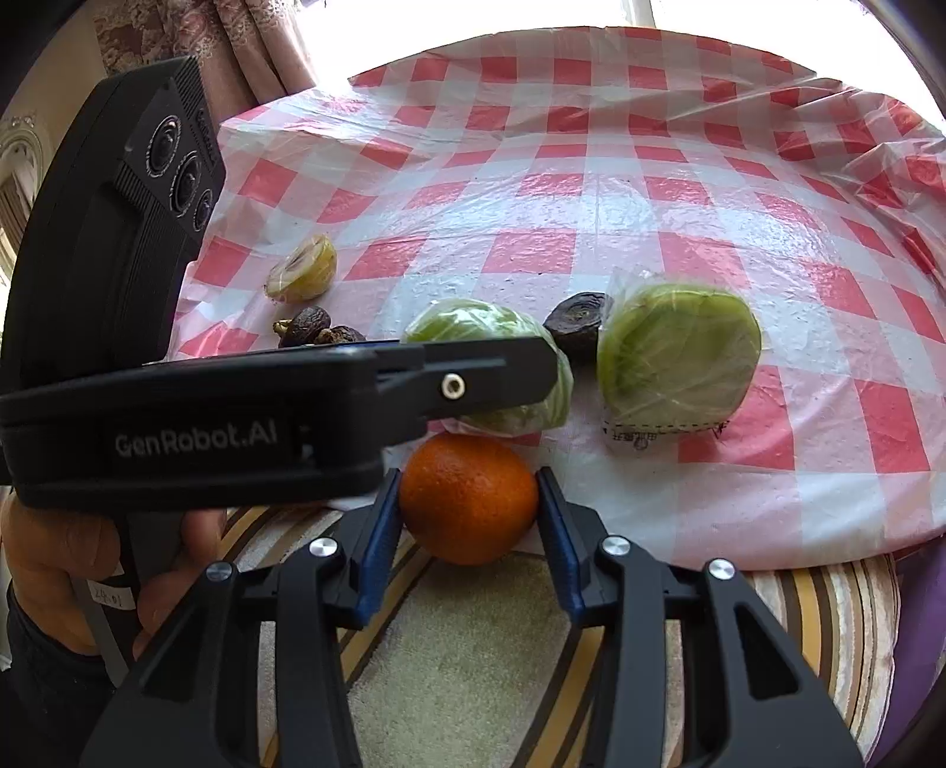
Which of the dark wrinkled fruit at (297, 331) and the orange at (467, 500) is the camera farther from?
Answer: The dark wrinkled fruit
